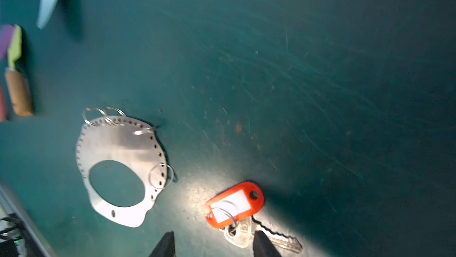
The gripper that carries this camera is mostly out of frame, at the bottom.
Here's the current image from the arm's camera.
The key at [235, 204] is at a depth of 5 inches.
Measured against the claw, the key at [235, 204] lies right.
